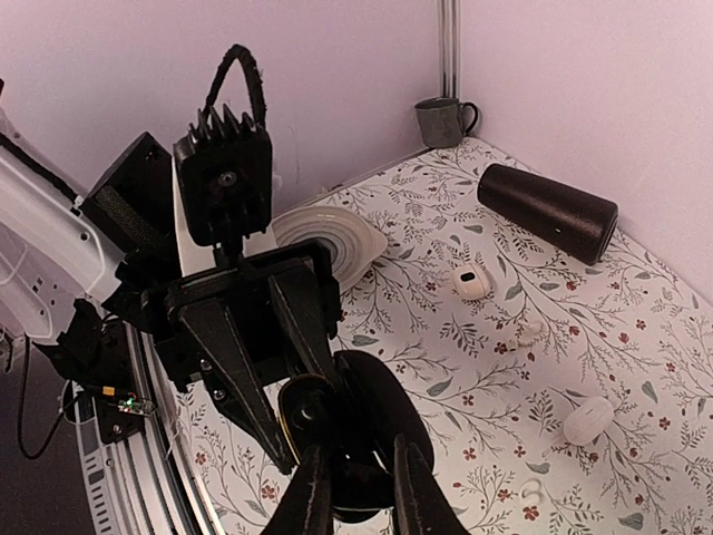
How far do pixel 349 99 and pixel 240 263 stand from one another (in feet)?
1.816

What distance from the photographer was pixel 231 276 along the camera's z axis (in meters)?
0.172

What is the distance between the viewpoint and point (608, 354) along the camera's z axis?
1.297 ft

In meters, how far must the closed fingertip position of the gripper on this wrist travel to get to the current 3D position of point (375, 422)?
0.016

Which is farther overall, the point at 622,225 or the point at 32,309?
the point at 622,225

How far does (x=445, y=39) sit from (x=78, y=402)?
2.938ft

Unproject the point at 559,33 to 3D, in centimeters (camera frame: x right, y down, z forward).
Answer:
(31.2, -35.7, 45.4)

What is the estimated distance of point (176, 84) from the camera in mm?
472

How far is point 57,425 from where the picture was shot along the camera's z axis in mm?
396

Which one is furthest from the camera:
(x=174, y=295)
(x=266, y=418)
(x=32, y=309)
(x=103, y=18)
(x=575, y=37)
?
(x=575, y=37)

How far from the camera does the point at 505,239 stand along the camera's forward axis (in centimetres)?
54.7

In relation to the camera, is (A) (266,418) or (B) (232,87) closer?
(A) (266,418)

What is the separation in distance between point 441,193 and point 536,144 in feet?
0.681

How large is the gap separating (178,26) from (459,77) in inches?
21.41

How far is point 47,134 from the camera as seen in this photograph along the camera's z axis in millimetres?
395

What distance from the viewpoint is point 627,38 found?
0.361 m

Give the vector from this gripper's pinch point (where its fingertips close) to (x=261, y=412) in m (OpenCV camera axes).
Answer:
(-0.036, 0.001, 0.035)

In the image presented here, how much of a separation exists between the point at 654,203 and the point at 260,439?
60.3 centimetres

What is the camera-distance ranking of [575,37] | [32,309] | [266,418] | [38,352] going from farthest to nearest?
[38,352]
[575,37]
[32,309]
[266,418]

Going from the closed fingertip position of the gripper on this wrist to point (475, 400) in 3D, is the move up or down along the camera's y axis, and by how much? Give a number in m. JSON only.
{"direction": "down", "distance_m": 0.098}

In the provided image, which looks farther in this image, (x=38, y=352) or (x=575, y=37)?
(x=38, y=352)

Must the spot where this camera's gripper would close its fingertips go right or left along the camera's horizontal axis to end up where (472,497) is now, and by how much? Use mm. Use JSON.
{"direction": "right", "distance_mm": 114}

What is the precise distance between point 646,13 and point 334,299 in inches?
20.78

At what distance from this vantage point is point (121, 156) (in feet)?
0.691

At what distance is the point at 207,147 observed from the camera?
0.384ft

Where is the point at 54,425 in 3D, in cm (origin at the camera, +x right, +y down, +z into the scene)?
(-43.6, 22.9, 39.0)

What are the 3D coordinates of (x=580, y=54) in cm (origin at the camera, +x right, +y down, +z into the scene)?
(33.6, -31.8, 44.2)
